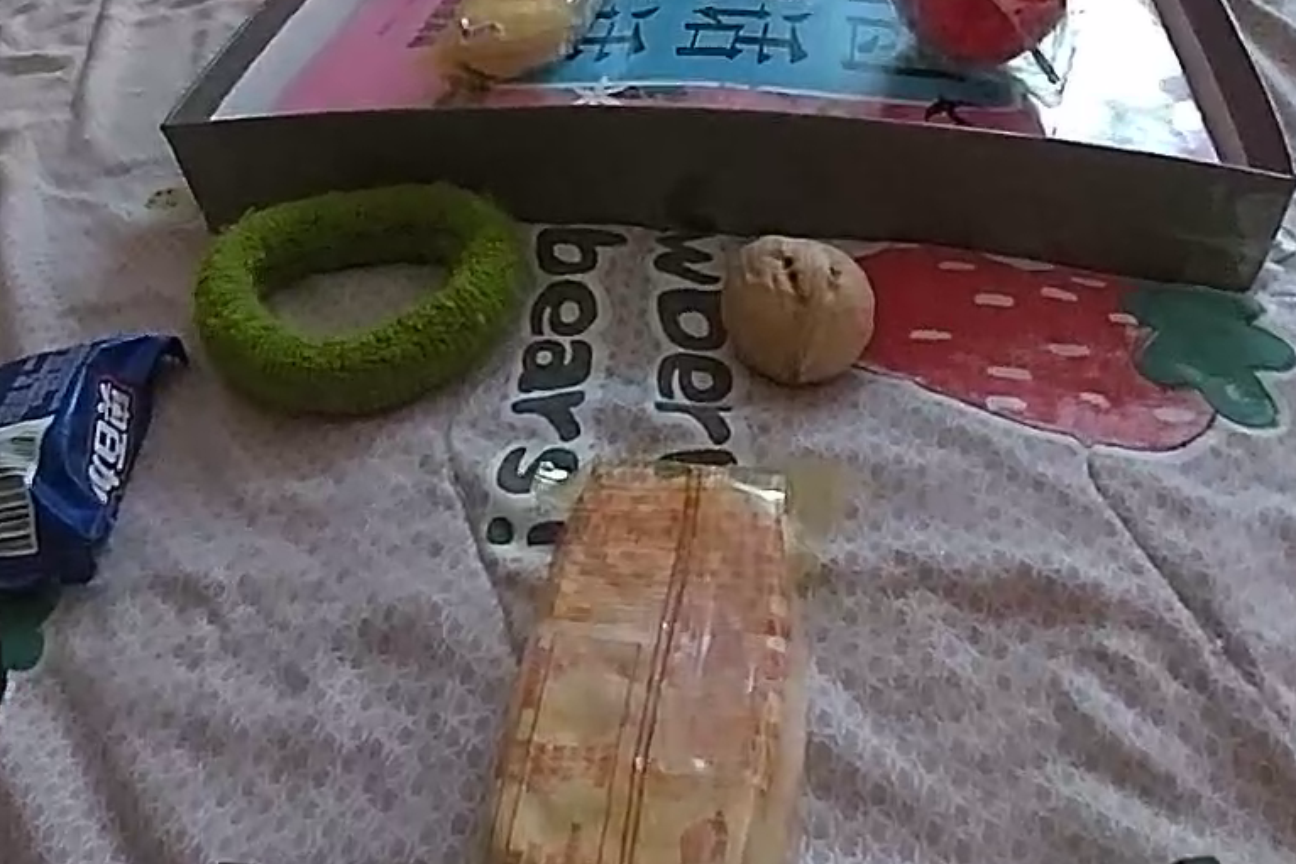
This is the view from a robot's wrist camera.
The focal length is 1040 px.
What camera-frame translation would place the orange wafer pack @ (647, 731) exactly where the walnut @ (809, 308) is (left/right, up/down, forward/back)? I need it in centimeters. Right: 2.8 cm, up: 7.5 cm, forward: 6.5 cm
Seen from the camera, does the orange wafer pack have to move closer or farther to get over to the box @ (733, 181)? Farther
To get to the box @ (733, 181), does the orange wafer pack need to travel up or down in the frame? Up
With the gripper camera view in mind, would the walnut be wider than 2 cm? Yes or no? Yes
